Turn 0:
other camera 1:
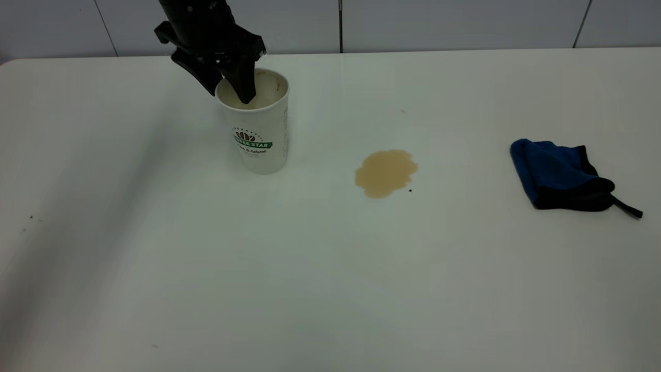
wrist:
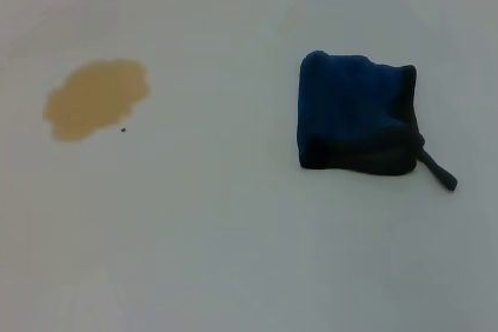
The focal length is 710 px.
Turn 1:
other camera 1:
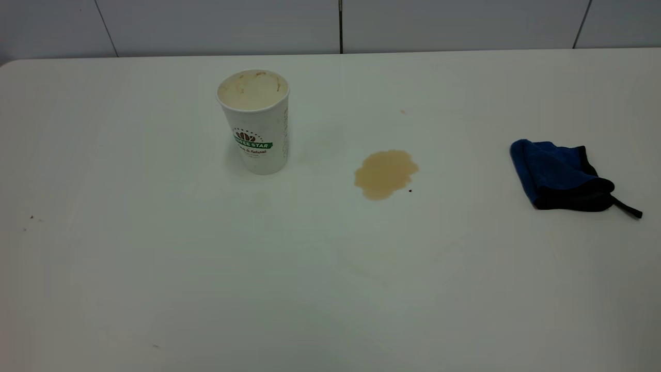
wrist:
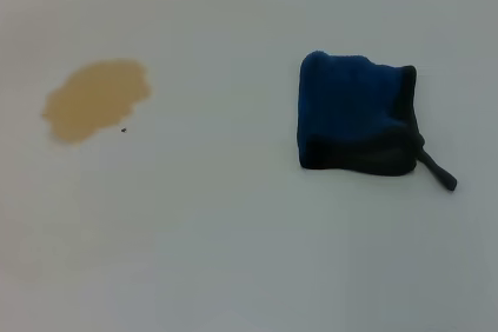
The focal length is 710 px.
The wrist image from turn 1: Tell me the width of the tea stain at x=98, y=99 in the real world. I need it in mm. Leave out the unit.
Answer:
90
